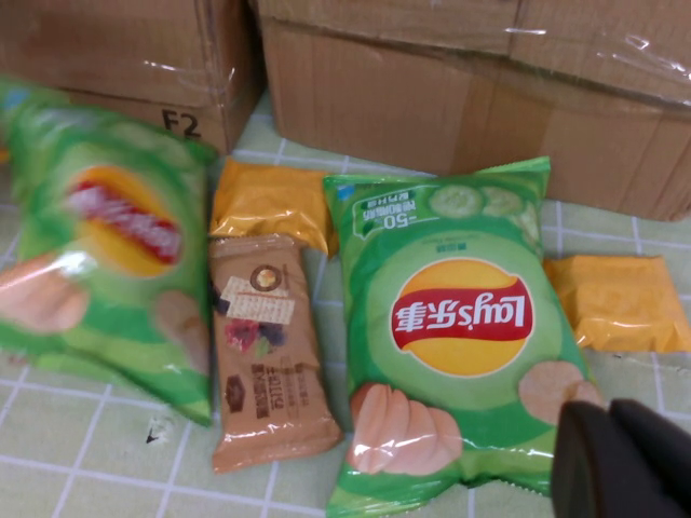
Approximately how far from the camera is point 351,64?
1.302 feet

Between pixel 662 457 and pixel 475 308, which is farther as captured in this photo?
pixel 475 308

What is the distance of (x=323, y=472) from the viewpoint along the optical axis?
32.2 cm

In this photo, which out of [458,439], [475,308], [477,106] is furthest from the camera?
[477,106]

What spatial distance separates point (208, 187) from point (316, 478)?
211mm

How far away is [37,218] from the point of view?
327mm

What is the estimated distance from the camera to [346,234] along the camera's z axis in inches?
14.45

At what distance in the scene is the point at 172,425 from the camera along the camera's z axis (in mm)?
335

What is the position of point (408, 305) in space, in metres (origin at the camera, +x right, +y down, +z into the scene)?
(0.032, 0.016, 0.320)

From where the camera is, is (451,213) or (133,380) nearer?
(133,380)

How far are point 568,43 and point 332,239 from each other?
0.168 metres

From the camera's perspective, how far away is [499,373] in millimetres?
299

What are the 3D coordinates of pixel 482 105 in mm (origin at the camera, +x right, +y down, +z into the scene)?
(83, -101, 393)

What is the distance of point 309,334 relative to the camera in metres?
0.353

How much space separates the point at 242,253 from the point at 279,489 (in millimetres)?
138

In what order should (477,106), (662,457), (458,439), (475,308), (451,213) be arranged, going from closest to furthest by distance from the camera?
(662,457)
(458,439)
(475,308)
(451,213)
(477,106)

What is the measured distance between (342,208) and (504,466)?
0.168m

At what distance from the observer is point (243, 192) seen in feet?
1.333

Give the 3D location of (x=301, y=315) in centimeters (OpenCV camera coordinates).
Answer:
(-2.3, 2.3, 35.9)

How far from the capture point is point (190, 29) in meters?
0.376

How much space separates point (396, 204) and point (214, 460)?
6.48 inches

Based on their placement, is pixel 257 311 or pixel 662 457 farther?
pixel 257 311

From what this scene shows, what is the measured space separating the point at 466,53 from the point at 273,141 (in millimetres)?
161
